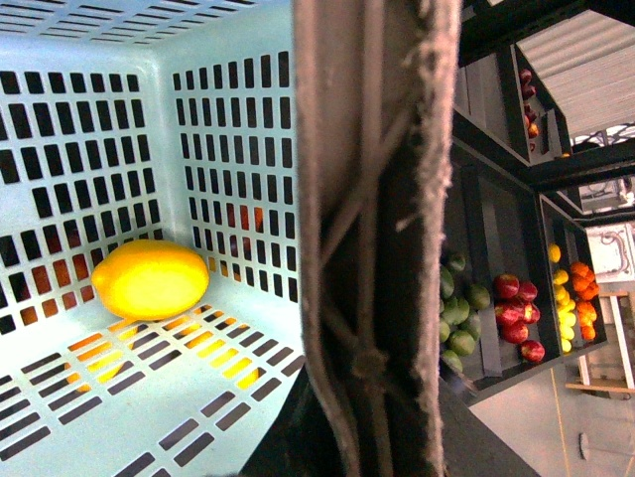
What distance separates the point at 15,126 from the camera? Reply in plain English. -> The picture puts the point at 15,126 at a depth of 24.6 cm.
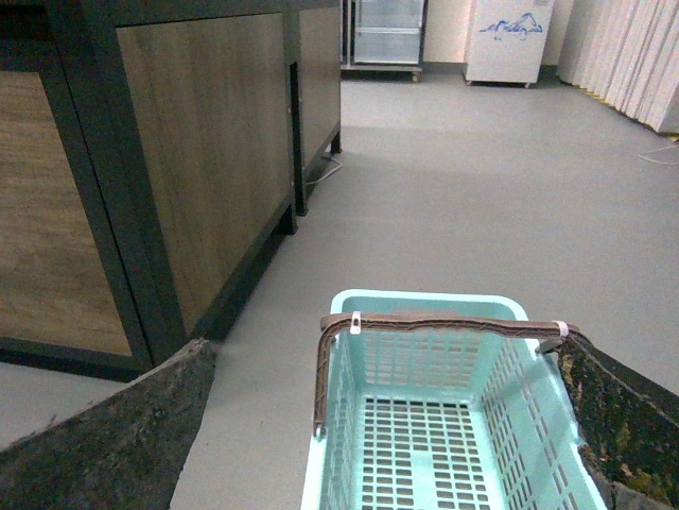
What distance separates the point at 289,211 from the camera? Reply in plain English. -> The picture puts the point at 289,211 at a depth of 121.7 cm.
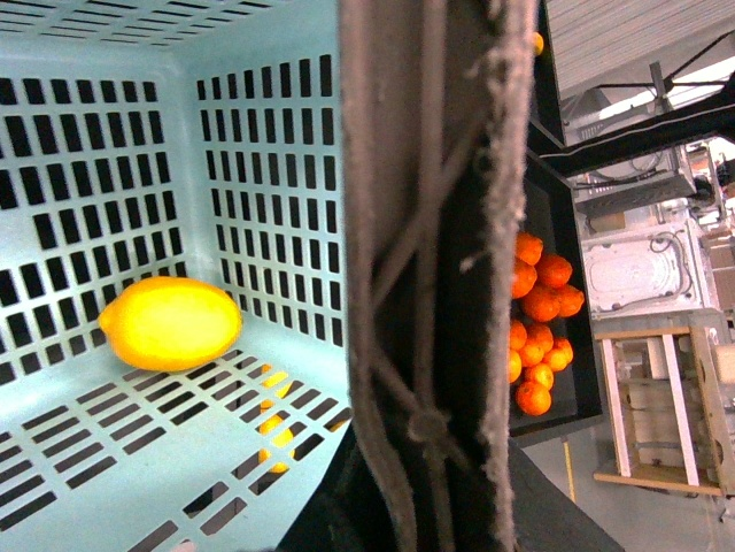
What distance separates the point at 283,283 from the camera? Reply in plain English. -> The picture puts the point at 283,283 at a depth of 31.5 cm.
